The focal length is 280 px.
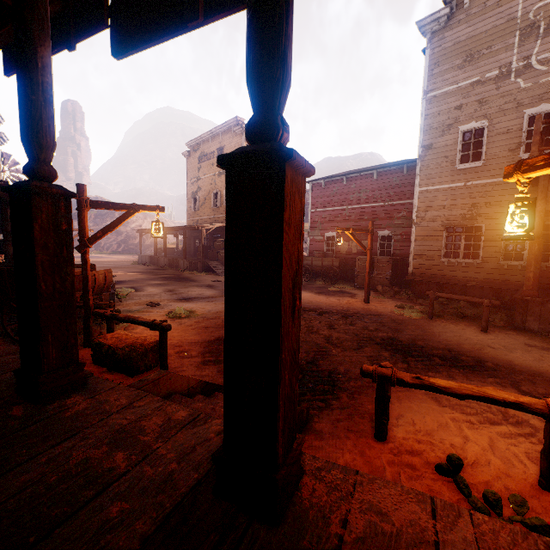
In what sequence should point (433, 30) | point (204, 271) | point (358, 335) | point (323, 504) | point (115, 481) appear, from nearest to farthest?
point (323, 504)
point (115, 481)
point (358, 335)
point (433, 30)
point (204, 271)

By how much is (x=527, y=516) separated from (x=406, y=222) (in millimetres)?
15352

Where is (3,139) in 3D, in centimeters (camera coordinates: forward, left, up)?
(1571, 1549, 773)

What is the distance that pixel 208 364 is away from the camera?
5.18m

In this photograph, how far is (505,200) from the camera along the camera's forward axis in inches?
409

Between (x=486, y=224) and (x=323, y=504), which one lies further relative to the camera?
(x=486, y=224)

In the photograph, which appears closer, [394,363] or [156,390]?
[156,390]

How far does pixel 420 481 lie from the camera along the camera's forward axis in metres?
2.67

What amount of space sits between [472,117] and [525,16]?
3.28 m

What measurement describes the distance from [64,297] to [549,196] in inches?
541

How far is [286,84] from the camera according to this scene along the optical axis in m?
1.22

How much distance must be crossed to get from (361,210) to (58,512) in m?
18.5

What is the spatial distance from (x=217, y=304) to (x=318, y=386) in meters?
6.68

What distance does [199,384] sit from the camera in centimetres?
333

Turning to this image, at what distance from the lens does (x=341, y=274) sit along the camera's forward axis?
62.8 ft

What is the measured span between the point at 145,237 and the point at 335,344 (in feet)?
199

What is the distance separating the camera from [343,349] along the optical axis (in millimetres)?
6164

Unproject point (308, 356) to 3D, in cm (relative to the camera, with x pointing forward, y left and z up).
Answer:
(573, -71, -169)

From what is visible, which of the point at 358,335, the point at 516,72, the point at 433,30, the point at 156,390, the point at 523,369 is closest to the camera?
the point at 156,390

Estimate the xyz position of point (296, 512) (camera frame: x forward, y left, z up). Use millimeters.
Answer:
(1305, -100, -1127)

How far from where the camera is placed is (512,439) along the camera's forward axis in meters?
3.31

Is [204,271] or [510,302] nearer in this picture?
[510,302]

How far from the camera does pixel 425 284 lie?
41.5 feet
